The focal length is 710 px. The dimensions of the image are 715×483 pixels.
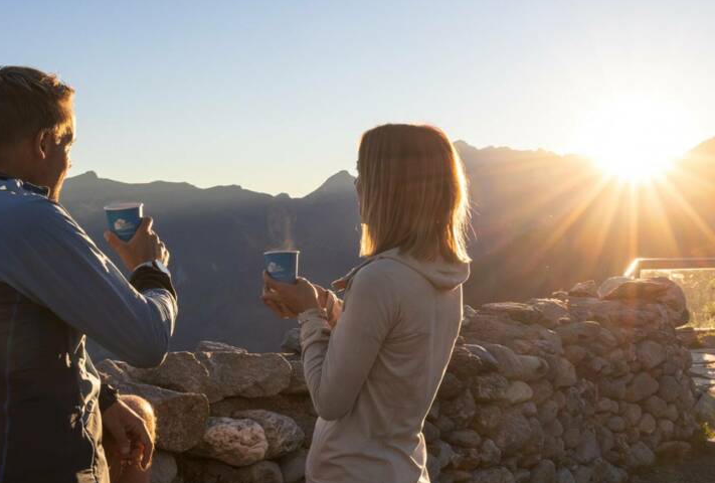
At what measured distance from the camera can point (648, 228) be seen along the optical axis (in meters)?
47.2

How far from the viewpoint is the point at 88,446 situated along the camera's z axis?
150 centimetres

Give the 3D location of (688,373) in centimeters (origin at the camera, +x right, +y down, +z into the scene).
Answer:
(314, 126, 692)

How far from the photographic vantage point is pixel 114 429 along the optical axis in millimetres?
1879

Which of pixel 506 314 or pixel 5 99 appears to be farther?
pixel 506 314

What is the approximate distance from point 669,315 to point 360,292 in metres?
5.95

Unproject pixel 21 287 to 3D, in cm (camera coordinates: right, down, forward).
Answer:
(-63, 9, 130)

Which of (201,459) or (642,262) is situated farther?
(642,262)

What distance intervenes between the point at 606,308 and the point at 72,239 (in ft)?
18.5

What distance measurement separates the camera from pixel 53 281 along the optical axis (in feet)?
4.24

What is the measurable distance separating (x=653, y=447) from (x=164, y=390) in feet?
16.3

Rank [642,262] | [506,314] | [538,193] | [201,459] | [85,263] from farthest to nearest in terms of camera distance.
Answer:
1. [538,193]
2. [642,262]
3. [506,314]
4. [201,459]
5. [85,263]

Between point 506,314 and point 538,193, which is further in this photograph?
point 538,193

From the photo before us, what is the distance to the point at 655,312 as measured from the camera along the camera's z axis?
6.60m

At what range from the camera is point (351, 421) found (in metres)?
1.81

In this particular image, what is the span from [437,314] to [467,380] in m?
2.66

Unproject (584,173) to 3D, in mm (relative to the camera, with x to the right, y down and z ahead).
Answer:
(20587, -6190, 65200)

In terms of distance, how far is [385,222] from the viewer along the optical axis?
177 centimetres

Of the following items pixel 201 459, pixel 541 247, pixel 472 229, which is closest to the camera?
pixel 472 229

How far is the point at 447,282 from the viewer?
1771mm

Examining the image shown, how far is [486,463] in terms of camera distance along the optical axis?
4259 millimetres

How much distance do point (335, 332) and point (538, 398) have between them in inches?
143

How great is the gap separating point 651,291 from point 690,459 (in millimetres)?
1521
